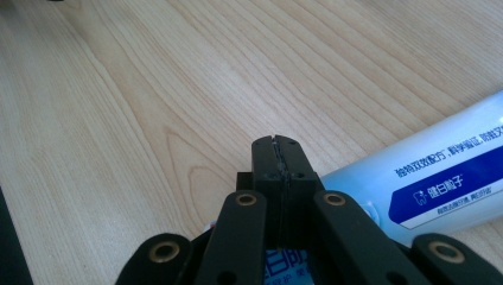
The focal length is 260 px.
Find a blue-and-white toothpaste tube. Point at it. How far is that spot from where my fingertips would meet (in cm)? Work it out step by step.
Where the fingertips would meet: pixel (271, 157), depth ≈ 11.2 cm
Blue-and-white toothpaste tube: pixel (425, 185), depth ≈ 9.7 cm
Ahead = object depth - fingertip depth = 9.7 - 11.2 = -1.5 cm
Right of the fingertips ≈ 5.7 cm
Down from the fingertips ≈ 1.0 cm
Total distance = sqrt(ahead^2 + right^2 + down^2) = sqrt((-1.5)^2 + 5.7^2 + 1.0^2) = 6.0 cm
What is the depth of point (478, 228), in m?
0.117
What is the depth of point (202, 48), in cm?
17.4
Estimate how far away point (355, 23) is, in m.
0.166
